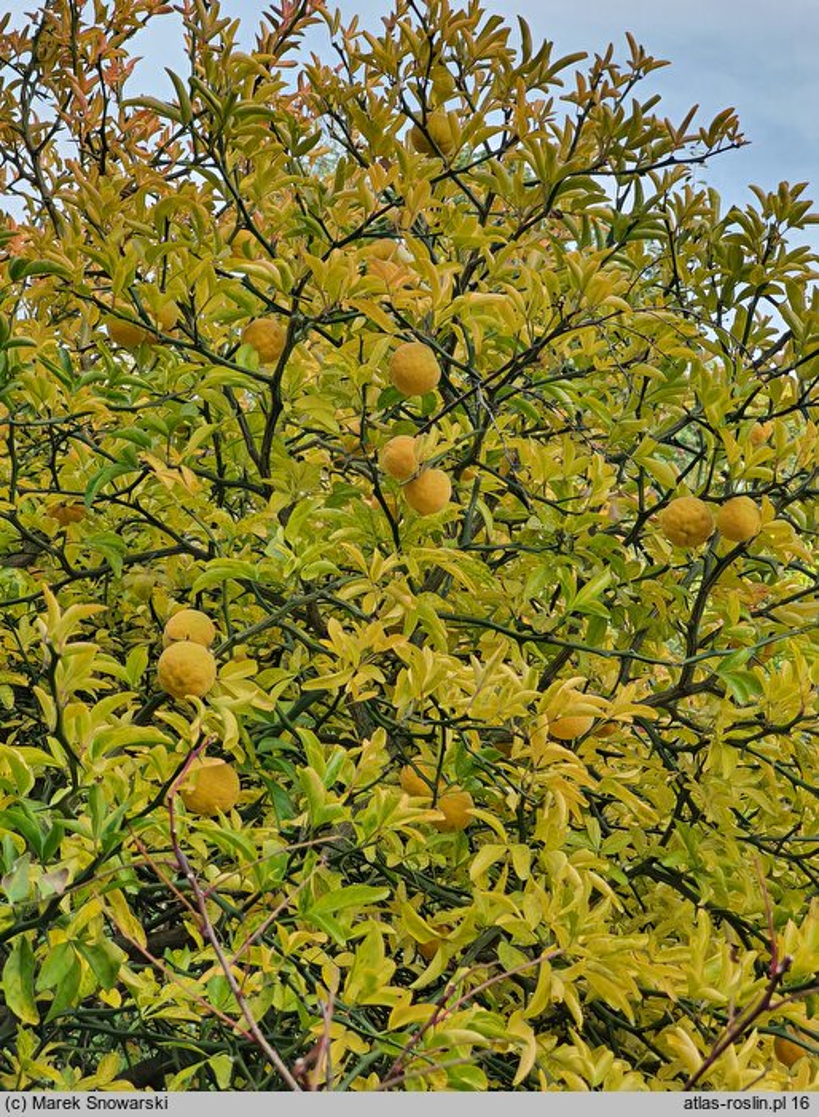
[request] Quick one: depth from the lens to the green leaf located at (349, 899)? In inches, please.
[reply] Roughly 46.7 in from the viewpoint.
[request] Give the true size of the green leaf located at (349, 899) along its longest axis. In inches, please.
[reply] Around 2.4 in, longest side.
